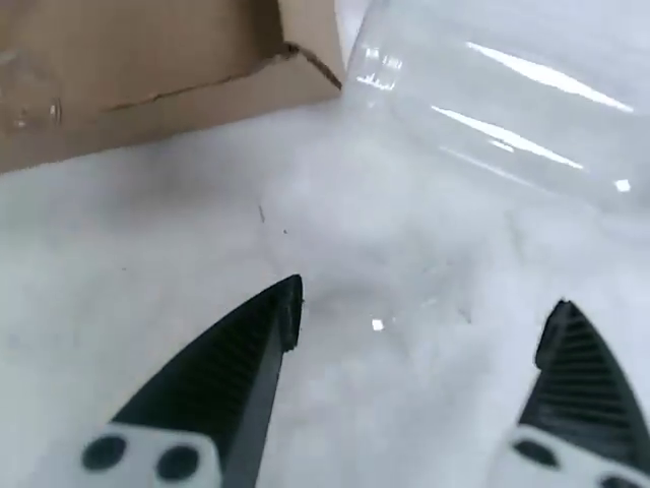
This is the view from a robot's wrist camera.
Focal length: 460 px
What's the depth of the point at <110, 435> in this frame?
76 millimeters.

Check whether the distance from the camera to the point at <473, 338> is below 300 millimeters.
Yes.

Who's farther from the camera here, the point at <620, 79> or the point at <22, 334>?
The point at <22, 334>.

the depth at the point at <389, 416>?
160 millimeters.

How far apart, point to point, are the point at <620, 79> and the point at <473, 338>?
89 millimeters.

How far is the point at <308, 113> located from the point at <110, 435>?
114 millimeters.

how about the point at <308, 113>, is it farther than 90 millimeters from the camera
Yes.

